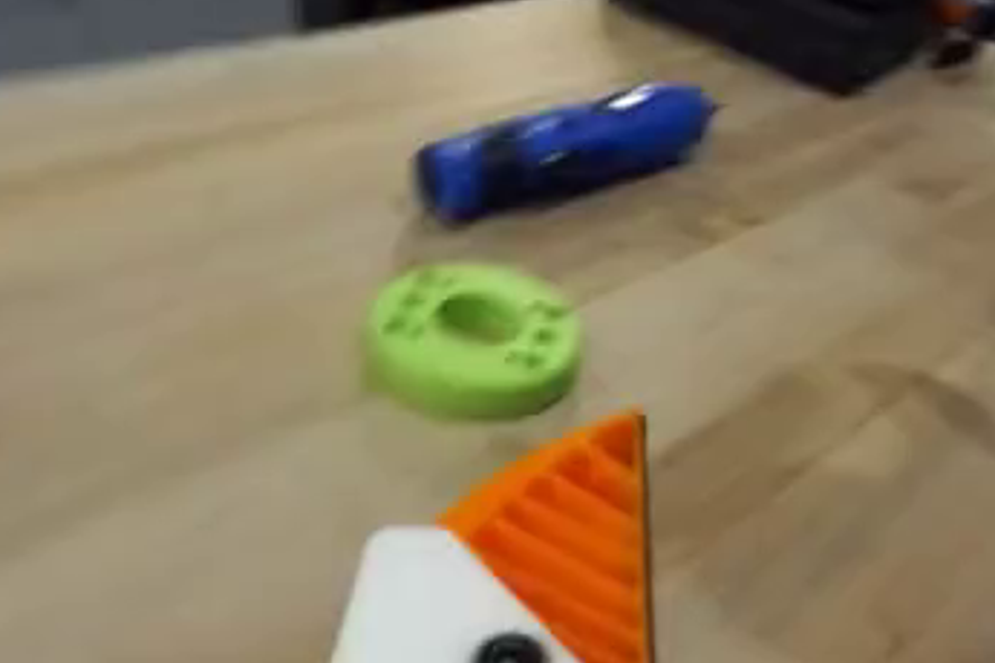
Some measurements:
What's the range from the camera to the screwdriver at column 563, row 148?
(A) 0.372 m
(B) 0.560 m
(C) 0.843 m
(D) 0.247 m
(B)
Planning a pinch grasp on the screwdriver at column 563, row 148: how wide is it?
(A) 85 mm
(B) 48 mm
(B)
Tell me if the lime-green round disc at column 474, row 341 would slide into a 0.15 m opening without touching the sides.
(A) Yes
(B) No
(A)
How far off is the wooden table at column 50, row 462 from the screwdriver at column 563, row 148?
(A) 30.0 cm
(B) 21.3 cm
(A)
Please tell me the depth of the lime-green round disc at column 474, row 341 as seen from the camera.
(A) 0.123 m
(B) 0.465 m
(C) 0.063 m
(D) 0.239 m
(B)
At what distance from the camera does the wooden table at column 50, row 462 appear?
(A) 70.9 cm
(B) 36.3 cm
(B)
